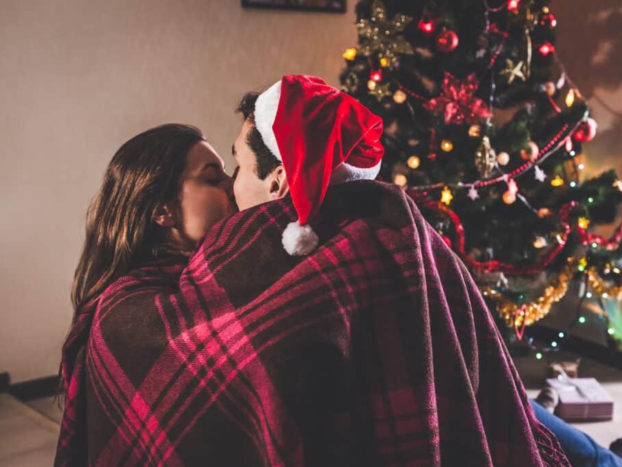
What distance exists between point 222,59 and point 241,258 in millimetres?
2398

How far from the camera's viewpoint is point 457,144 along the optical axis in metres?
2.50

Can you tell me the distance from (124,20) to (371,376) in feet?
8.18

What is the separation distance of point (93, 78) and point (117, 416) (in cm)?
213

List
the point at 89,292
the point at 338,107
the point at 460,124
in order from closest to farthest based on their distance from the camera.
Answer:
1. the point at 338,107
2. the point at 89,292
3. the point at 460,124

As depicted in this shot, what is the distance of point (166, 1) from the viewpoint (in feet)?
9.37

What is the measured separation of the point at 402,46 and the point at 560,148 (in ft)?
2.96

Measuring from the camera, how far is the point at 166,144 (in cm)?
130

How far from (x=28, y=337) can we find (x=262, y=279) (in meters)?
2.26

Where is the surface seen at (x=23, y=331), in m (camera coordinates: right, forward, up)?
(-1.38, 2.69, -0.47)

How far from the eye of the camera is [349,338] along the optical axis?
2.71 ft

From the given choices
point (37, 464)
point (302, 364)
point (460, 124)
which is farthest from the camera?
point (460, 124)

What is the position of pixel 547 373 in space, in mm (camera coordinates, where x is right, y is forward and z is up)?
(1176, 2771, -695)

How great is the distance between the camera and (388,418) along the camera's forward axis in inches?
32.9

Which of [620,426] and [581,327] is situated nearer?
[620,426]

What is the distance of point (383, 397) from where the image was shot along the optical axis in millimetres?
837

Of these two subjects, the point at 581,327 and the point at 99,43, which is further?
the point at 581,327

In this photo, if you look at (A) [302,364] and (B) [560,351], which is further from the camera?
(B) [560,351]

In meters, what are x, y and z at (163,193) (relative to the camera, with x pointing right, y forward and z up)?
(-0.34, 1.27, 0.09)

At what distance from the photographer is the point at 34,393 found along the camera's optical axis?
272cm

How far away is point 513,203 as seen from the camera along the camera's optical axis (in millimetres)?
2674

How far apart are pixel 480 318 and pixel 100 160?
232 centimetres

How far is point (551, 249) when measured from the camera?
273 cm
